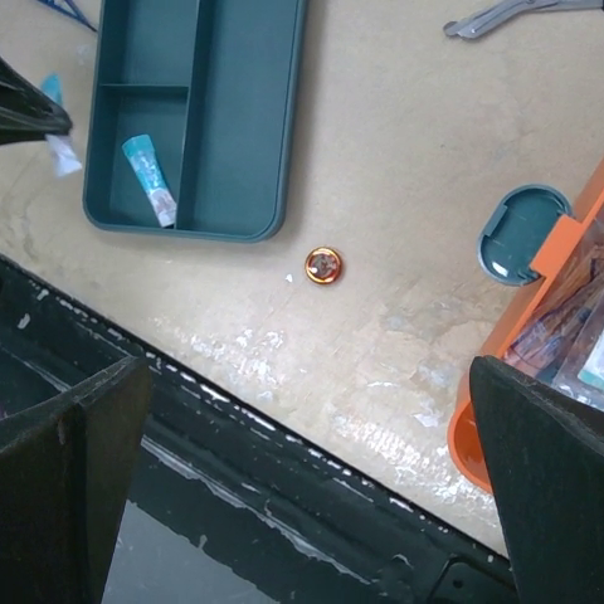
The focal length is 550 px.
How far ahead along the tool axis is the small turquoise tube from the TCP? 10.9 in
To grab the teal tray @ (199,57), do I steer left or right? Left
Robot, how far forward along the gripper's pointing direction is the teal tray from your fingertips? 12.1 in
